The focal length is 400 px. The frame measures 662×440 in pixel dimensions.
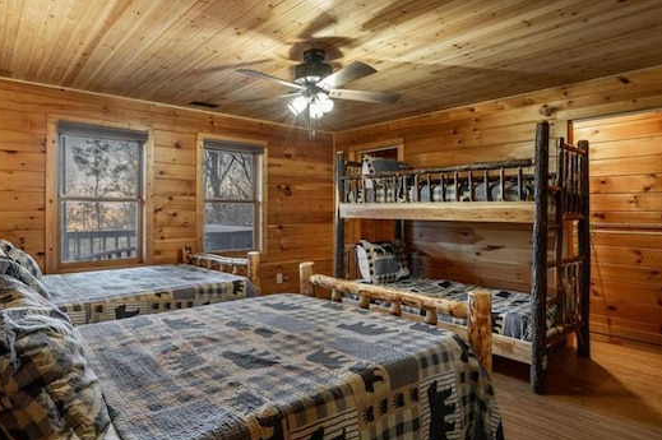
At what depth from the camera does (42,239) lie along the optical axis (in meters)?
3.58

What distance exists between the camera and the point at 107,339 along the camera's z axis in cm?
180

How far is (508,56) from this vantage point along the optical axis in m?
3.01

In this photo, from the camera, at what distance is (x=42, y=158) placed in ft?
11.7

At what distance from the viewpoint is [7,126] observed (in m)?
3.40

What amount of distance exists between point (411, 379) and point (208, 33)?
2321 mm

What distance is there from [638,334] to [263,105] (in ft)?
14.3

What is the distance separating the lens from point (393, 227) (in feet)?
17.5

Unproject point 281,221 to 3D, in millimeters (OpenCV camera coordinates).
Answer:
(-656, 13, 5253)

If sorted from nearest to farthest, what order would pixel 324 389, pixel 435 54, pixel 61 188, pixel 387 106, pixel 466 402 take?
pixel 324 389 < pixel 466 402 < pixel 435 54 < pixel 61 188 < pixel 387 106

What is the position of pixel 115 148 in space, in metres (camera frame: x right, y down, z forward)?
(-2.27, -0.75, 4.13)

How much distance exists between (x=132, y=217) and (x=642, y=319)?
17.0 ft

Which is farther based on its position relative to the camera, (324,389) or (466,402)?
(466,402)

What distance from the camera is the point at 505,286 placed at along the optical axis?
4.20 meters

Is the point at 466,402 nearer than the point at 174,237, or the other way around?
the point at 466,402

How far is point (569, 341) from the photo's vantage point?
3.91 m

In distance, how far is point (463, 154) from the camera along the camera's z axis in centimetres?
449

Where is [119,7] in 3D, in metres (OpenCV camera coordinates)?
(-1.19, -1.20, 2.18)

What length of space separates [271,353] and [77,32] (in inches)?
94.1

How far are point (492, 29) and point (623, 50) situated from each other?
113 cm

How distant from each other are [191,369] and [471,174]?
2.67 m

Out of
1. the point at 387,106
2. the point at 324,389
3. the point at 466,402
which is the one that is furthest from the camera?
the point at 387,106

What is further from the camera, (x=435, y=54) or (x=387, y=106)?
(x=387, y=106)
